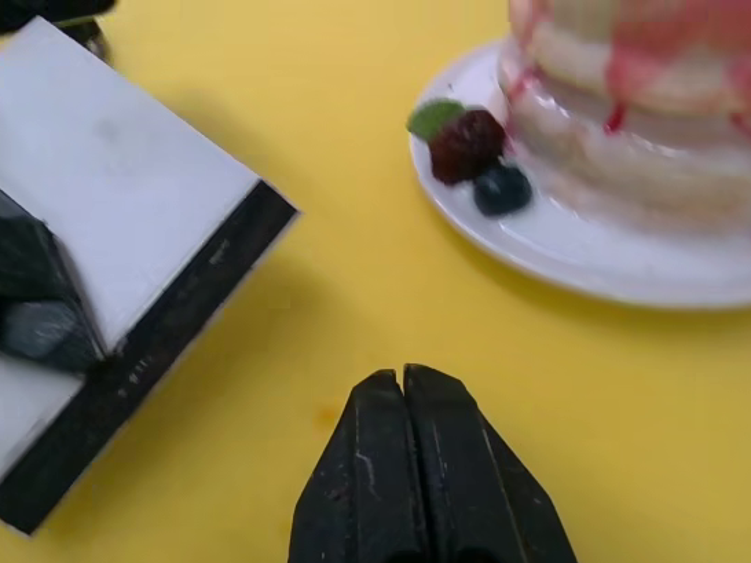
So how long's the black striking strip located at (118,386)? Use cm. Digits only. 8.2
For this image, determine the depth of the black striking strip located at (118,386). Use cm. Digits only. 10.4
